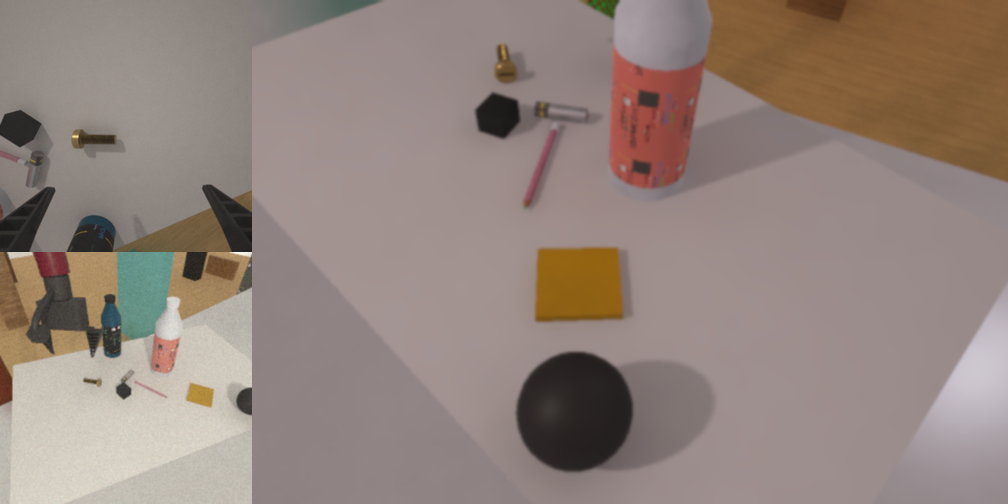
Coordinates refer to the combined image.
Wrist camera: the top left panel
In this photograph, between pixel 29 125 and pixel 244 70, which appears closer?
pixel 244 70

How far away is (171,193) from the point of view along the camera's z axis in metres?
0.21

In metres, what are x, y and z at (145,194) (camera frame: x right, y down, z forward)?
(0.026, 0.091, 0.219)

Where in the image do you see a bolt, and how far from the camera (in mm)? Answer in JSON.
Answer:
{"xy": [91, 139], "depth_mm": 186}

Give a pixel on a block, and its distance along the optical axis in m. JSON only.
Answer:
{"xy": [19, 128], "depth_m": 0.182}

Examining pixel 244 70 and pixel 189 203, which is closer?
pixel 244 70

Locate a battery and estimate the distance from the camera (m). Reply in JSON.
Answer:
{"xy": [34, 169], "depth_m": 0.209}

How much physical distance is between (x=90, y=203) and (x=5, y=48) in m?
0.22

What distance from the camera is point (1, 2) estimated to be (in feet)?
0.56

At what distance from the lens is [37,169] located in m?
0.21

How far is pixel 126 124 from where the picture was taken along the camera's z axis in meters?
0.19

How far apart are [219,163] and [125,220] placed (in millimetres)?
152

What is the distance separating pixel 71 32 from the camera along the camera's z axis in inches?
6.72

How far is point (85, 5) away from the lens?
162mm

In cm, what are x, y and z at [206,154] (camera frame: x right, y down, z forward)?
(9.6, 3.4, 19.4)

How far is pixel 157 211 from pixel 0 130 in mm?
220

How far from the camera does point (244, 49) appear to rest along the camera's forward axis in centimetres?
15.9

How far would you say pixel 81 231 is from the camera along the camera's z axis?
0.22 m

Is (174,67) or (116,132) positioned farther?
(116,132)

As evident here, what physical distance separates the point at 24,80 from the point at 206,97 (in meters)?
0.21
